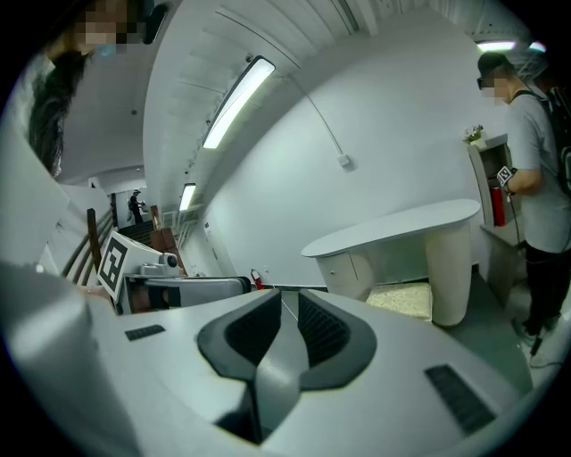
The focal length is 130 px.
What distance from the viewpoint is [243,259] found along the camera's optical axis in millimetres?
2585

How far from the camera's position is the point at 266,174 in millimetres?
1665

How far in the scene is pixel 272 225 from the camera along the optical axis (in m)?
1.83

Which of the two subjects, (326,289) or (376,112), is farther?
(326,289)

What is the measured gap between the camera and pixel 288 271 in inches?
74.23

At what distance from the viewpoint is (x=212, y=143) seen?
1307 mm

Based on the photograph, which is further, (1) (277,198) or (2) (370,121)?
(1) (277,198)

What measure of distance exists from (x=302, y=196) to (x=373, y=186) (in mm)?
706

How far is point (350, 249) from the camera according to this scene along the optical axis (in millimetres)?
702

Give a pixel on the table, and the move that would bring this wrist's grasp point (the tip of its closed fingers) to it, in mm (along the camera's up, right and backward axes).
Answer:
[401,228], offset (44, 601, -473)

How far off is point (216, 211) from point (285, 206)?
1.92 metres

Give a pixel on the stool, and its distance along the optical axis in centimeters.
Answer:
(401, 297), 51.3 centimeters

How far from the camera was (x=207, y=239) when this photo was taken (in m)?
3.56

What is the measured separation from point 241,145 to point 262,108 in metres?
0.63

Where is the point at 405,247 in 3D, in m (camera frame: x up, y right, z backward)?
(-0.177, 0.977, -0.903)

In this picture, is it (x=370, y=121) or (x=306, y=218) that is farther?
(x=306, y=218)

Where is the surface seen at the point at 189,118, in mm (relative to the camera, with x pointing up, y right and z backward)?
(1314, -1191, -1153)

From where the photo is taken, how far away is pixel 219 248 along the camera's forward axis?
319.5cm

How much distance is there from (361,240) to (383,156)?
73.1 cm
